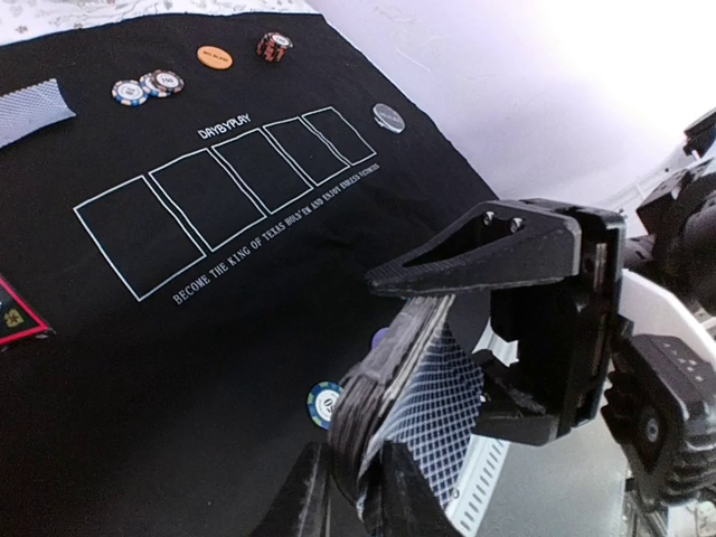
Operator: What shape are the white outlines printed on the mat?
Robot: Rectangles
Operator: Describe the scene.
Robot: A black Texas Hold'em mat lies on a table, with poker chips and other round discs scattered on it. A black robotic gripper on the right holds what looks like a stack of playing cards, and more patterned cards lie at the left edge. Part of another black robot arm is visible at the far right, against a pale background.
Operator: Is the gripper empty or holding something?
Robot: Holding something
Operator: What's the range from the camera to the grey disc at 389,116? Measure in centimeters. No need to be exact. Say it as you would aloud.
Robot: fifty-nine centimetres
